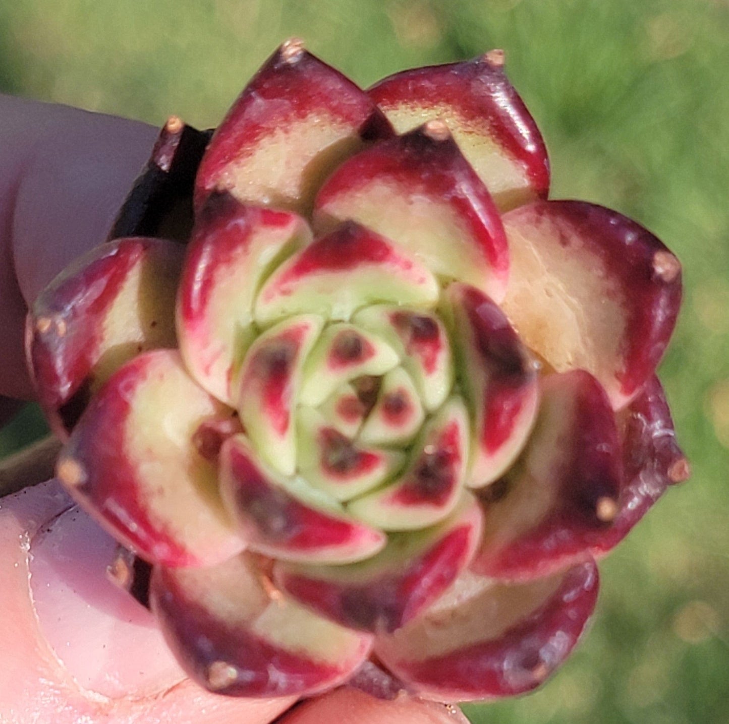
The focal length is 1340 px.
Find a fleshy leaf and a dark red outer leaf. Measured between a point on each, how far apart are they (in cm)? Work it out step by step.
Fleshy leaf: at (250, 633), depth ≈ 8.7 cm
Dark red outer leaf: at (508, 648), depth ≈ 8.6 cm
Difference across the image ≈ 1.7 cm
Depth difference = 8.7 - 8.6 = 0.1 cm
Distance = sqrt(difference across the image^2 + depth difference^2) = sqrt(1.7^2 + 0.1^2) = 1.7 cm
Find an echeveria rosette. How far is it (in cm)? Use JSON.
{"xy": [370, 388], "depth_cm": 9.1}
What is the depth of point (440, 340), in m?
0.088
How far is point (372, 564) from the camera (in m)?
0.086
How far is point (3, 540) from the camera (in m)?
0.114
